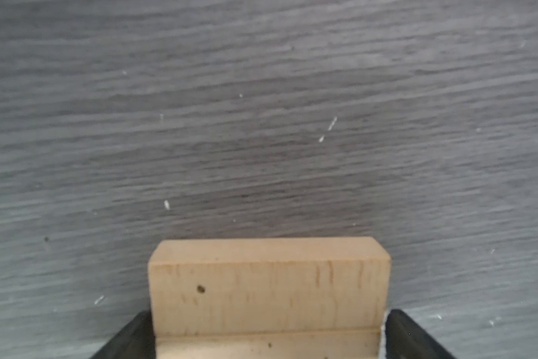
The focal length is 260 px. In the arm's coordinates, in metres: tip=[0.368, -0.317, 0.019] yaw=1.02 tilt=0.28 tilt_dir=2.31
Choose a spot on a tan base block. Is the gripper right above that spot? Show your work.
Tan base block: at (265, 298)
Where the gripper would land: (263, 329)
Error right in the image ≈ 0.000 m
Error up in the image ≈ 0.017 m
Image right, in the arm's axes = (cos(yaw), sin(yaw)) = (cos(1.02), sin(1.02)) = (0.523, 0.852)
Image up, in the arm's axes = (-sin(yaw), cos(yaw)) = (-0.852, 0.523)
Move = error right * image right + error up * image up = 0.000 * (0.523, 0.852) + 0.017 * (-0.852, 0.523) = (-0.014, 0.009) m
Target = tip + move = (0.368, -0.317) + (-0.014, 0.009) = (0.354, -0.308) m
Distance to move = sqrt((-0.014)^2 + 0.009^2) = 0.017 m
Lined up (within 0.02 m)? 0.017 < 0.02, so yes
